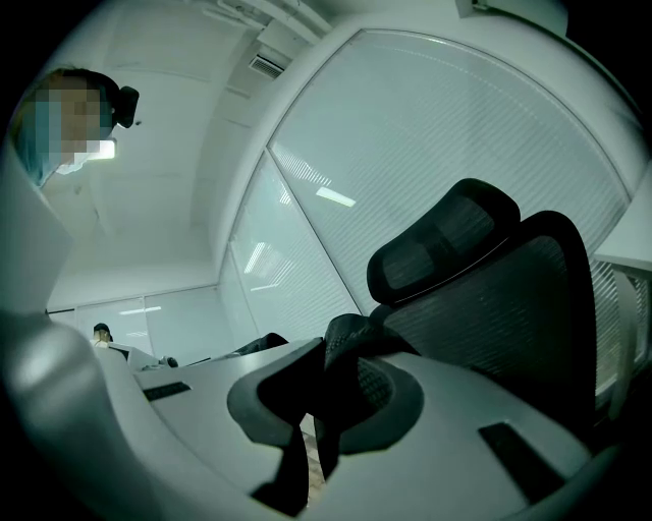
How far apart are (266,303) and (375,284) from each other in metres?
1.021

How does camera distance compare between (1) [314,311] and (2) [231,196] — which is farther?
(2) [231,196]

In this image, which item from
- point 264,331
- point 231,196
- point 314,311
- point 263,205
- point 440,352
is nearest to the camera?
point 440,352

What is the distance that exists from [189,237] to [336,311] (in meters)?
3.350

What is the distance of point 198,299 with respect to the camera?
79.91 inches

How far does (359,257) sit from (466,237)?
1.322ft

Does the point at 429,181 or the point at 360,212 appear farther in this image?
the point at 360,212

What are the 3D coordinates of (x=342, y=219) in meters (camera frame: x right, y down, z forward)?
(0.065, -0.185, 0.650)

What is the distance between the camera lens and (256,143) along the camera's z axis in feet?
3.796

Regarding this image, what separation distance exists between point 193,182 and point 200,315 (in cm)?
214.6

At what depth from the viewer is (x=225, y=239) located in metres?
1.724

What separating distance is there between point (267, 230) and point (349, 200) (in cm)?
69.9

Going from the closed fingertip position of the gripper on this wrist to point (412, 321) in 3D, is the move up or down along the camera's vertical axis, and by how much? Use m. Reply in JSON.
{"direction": "down", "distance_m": 0.095}

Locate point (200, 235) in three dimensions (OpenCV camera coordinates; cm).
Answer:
(-260.0, -53.6, 258.3)

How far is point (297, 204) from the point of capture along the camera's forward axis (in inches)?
32.49

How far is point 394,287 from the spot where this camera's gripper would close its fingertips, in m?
0.309

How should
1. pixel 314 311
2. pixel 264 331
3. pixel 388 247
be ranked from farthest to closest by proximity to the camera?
pixel 264 331 → pixel 314 311 → pixel 388 247

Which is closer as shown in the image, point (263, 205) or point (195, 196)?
point (263, 205)

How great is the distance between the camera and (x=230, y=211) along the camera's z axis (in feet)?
5.151

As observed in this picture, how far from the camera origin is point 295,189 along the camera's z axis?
0.836 m

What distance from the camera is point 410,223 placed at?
47.7cm

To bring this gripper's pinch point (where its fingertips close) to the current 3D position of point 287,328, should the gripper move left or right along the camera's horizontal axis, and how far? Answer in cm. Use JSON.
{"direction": "left", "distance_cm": 26.7}

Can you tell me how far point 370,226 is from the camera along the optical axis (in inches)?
22.52

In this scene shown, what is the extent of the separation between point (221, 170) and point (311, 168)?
1923mm

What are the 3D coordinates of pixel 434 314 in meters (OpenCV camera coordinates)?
(0.243, 0.121, 0.299)

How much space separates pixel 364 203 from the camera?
1.900 feet

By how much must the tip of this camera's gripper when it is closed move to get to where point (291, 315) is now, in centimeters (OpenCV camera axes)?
(-22.3, 29.4, 83.3)
